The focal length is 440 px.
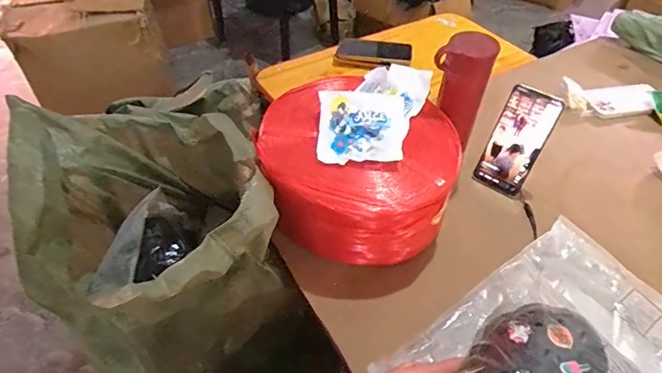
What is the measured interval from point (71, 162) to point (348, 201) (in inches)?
18.95

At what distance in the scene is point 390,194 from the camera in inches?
21.00

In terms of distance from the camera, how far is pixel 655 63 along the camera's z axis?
0.98m

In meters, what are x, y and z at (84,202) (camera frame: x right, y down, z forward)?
(-0.436, 0.028, 0.770)

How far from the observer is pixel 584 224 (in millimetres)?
690

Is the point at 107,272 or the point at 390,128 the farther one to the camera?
the point at 107,272

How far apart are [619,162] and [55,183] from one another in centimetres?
90.2

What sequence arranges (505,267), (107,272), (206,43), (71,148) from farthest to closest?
(206,43)
(107,272)
(71,148)
(505,267)

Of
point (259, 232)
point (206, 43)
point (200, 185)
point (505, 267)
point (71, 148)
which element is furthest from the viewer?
point (206, 43)

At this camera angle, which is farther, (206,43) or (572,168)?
(206,43)

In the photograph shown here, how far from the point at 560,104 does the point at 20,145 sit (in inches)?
30.11

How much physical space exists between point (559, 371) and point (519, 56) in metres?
0.85

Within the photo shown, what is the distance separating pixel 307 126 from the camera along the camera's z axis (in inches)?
23.75

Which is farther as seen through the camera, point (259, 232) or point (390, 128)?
point (390, 128)

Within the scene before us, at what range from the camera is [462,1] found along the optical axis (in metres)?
2.11

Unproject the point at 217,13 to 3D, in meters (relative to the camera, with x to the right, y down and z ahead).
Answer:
(-0.572, -0.870, 2.191)

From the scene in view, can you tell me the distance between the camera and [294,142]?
23.41 inches

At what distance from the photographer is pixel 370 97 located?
0.62 meters

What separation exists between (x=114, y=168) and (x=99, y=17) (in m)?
0.97

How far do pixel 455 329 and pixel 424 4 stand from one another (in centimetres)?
185.7

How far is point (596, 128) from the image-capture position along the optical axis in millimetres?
799

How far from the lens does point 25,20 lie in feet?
4.42

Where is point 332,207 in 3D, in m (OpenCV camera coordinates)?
(0.001, 0.025, 0.526)
